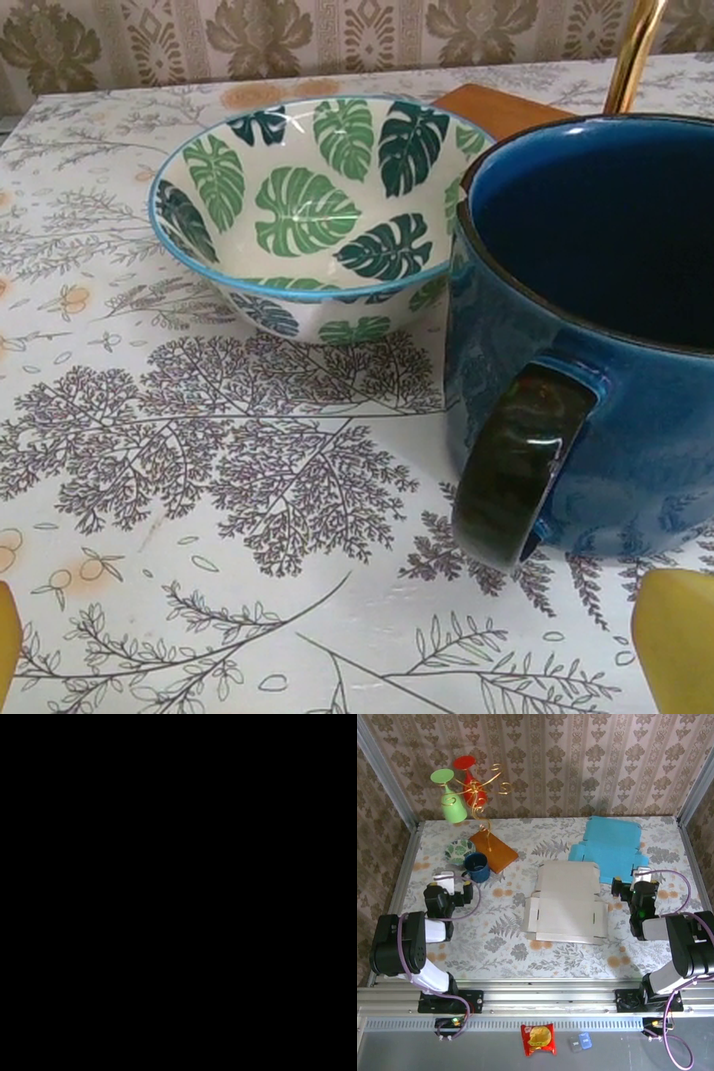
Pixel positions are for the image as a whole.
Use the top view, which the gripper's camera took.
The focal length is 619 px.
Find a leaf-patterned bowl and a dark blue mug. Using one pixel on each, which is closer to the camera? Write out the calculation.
Leaf-patterned bowl: pixel (307, 206), depth ~ 25.7 cm
Dark blue mug: pixel (639, 317), depth ~ 19.0 cm
Comparison: 19.0 < 25.7
Closer: dark blue mug
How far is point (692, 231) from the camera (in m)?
0.165
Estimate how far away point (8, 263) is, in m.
0.286
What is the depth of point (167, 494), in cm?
19.4
